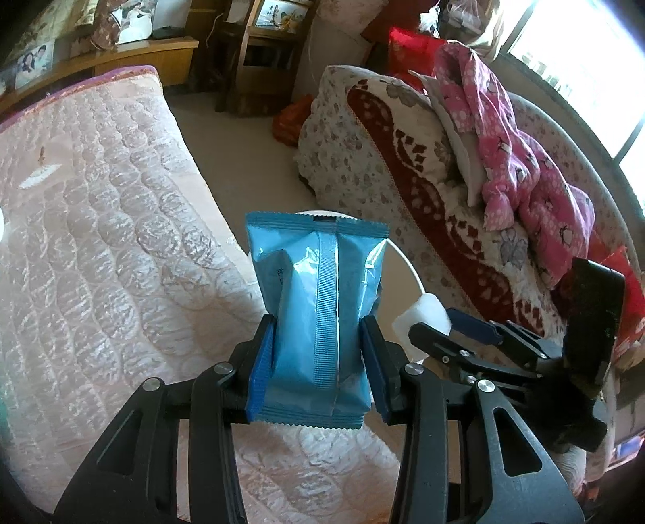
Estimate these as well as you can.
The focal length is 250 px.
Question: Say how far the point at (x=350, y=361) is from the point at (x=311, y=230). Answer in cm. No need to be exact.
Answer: Just about 8 cm.

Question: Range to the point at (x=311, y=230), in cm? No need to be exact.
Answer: 15 cm or so.

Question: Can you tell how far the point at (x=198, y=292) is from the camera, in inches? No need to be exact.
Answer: It's roughly 6 in from the lens.

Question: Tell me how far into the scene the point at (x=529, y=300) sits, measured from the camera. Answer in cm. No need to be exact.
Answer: The point at (x=529, y=300) sits about 42 cm away.

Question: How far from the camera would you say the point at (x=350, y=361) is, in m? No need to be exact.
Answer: Approximately 0.11 m.

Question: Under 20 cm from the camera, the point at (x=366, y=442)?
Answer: Yes.

